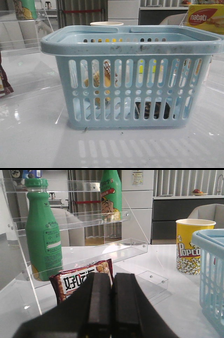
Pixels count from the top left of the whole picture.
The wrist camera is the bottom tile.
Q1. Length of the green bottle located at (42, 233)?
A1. 19.7 cm

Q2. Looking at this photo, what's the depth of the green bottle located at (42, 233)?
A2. 33.5 cm

